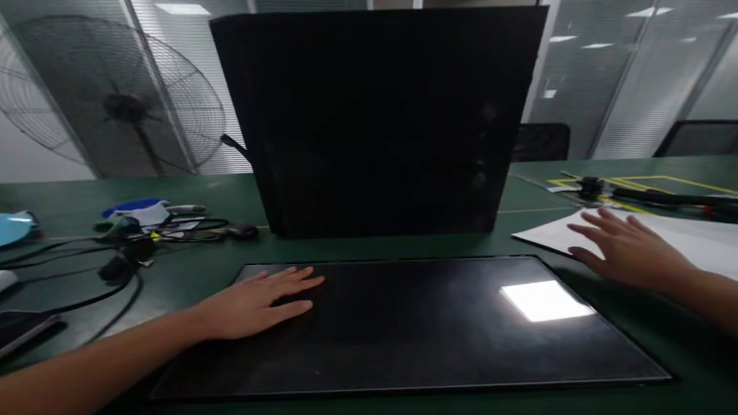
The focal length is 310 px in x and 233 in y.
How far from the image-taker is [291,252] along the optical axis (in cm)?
51.8

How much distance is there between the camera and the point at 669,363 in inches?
10.01

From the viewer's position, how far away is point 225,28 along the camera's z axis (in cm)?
43.3

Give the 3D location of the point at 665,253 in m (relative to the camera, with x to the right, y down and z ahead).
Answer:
(0.354, 0.075, 0.359)

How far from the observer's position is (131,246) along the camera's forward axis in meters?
0.560

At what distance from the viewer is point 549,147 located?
6.739 ft

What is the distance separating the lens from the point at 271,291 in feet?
1.157

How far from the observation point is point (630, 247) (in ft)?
1.253

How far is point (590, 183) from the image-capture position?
32.32 inches

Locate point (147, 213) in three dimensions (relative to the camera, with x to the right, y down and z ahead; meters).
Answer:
(-0.467, 0.023, 0.665)

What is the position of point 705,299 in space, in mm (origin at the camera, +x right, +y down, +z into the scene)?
(344, 125, 296)

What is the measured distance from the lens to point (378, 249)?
0.518 m

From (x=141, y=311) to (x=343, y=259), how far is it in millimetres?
286
